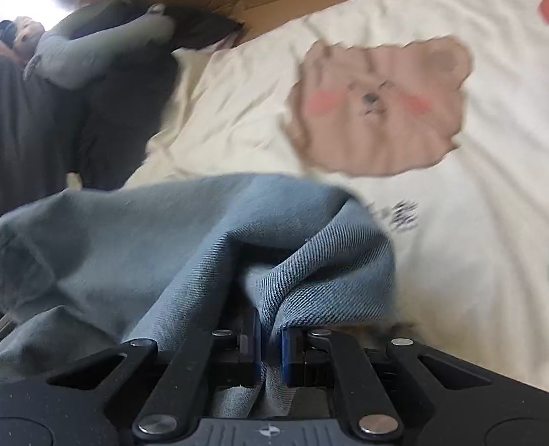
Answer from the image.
[request] How much distance separates the camera from the spot at pixel (135, 103)? Report lengths in cm.
[reply] 53.8 cm
[request] The spot at pixel (22, 127) is how far from the cream bedspread at (528, 137)? Report lengths in cm.
[reply] 73.8 cm
[request] Please tell me the depth of the spot at pixel (106, 2) as seen from the camera. Report lengths in cm.
[reply] 64.0 cm
[request] 51 cm: is the spot at pixel (403, 295) farther than that from the camera?
[reply] no
[request] Which of the spot at pixel (529, 257) and the spot at pixel (22, 127) is at the greater distance from the camera?
[reply] the spot at pixel (22, 127)
[request] The spot at pixel (107, 30) to the spot at pixel (403, 295), how far? Report lengths in cm.
[reply] 61.0 cm
